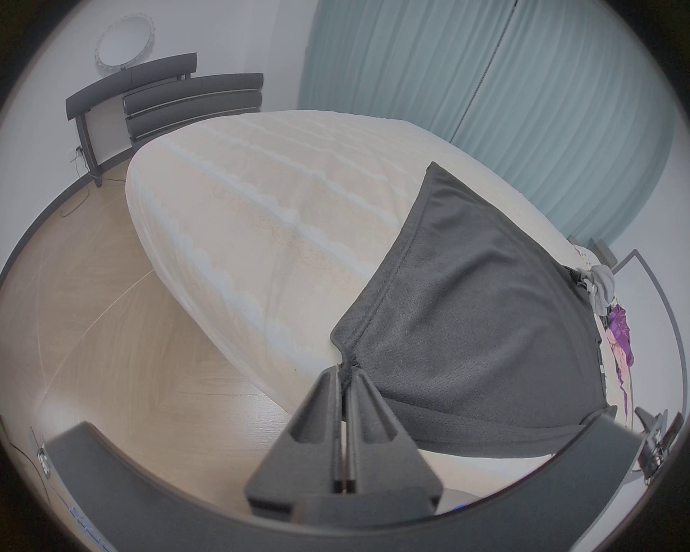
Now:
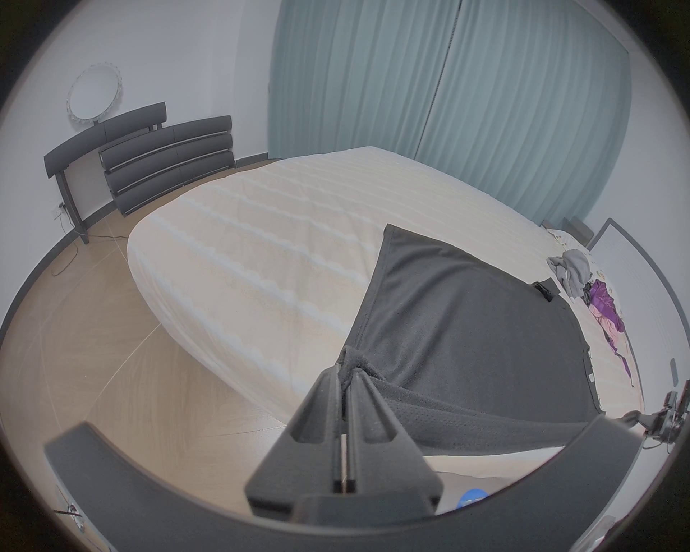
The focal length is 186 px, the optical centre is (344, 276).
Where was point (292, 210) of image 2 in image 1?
[314, 143]
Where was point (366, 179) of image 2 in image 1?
[399, 140]
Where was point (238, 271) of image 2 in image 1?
[232, 183]
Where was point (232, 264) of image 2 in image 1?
[227, 176]
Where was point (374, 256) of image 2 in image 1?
[406, 201]
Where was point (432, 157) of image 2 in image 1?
[468, 145]
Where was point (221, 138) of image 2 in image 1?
[250, 95]
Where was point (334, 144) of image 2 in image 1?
[367, 116]
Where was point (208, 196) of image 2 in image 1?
[222, 124]
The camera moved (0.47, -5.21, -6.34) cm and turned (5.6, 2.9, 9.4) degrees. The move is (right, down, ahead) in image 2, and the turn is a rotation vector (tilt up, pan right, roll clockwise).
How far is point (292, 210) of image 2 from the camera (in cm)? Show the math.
Match in image 1: (314, 143)
Lens distortion: too large to triangulate
Estimated depth: about 34.8 cm
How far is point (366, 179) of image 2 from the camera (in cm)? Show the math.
Match in image 1: (399, 140)
Lens distortion: too large to triangulate
Estimated depth: about 56.0 cm
